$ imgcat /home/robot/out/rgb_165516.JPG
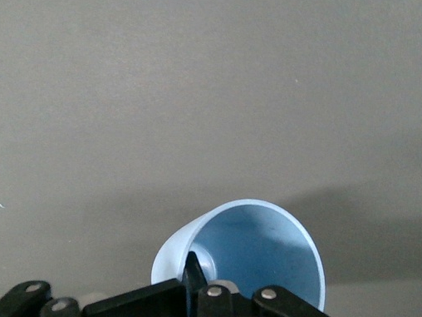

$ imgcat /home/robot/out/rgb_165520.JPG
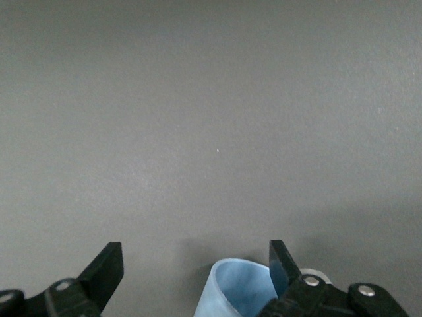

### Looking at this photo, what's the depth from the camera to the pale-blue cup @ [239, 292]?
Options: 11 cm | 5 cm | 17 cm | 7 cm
17 cm

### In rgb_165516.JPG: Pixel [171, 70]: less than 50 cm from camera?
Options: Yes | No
Yes

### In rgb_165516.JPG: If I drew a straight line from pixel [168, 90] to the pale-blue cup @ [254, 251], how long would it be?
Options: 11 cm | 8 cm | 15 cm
15 cm

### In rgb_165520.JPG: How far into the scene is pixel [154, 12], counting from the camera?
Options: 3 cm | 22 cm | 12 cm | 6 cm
22 cm

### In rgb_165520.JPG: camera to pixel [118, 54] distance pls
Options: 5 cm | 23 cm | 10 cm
23 cm

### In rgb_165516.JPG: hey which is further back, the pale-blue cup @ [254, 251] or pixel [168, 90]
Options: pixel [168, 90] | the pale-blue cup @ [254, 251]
pixel [168, 90]

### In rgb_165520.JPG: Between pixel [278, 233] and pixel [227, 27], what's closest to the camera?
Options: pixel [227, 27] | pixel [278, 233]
pixel [278, 233]

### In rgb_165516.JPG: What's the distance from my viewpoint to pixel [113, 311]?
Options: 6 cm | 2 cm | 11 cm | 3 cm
11 cm

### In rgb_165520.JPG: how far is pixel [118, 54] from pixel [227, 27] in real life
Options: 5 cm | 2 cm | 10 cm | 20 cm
10 cm

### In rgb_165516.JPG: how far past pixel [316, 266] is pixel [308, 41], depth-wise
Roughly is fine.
6 cm

